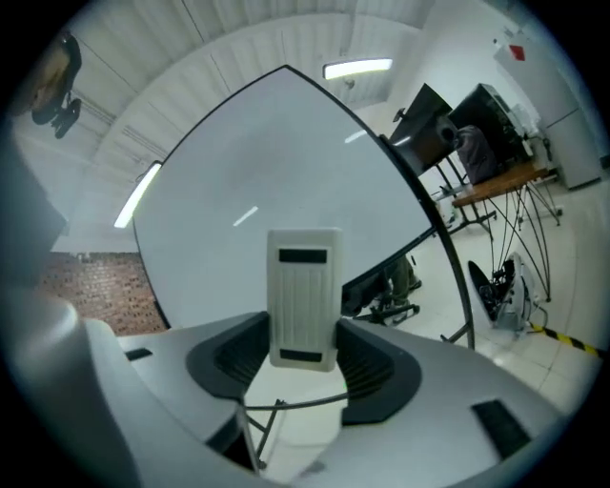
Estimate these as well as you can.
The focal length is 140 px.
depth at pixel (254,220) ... 0.443 m.
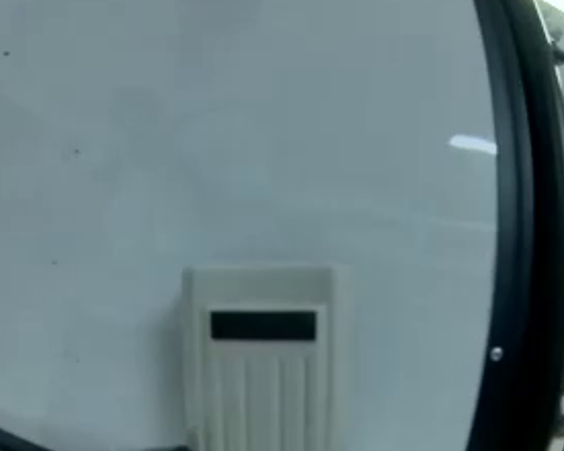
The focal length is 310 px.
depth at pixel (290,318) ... 0.087 m.
